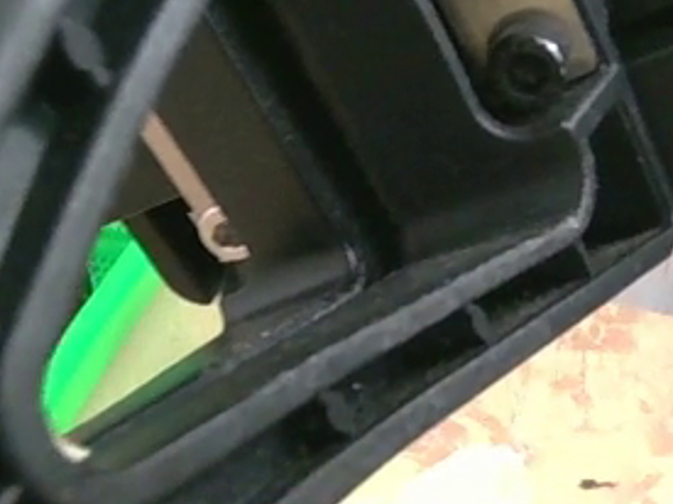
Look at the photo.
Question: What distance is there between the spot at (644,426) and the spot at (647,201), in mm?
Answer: approx. 518mm

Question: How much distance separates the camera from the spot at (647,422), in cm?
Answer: approx. 57.4cm

